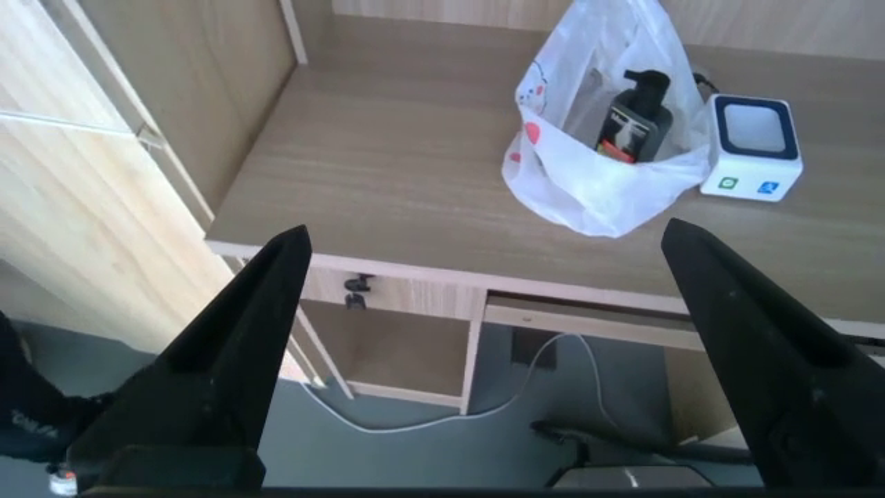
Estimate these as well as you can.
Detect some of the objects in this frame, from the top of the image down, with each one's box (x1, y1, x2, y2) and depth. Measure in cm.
white plastic bag: [502, 0, 709, 238]; 49.2 cm
black pump bottle: [596, 71, 672, 163]; 48.6 cm
white box: [701, 94, 803, 202]; 51.1 cm

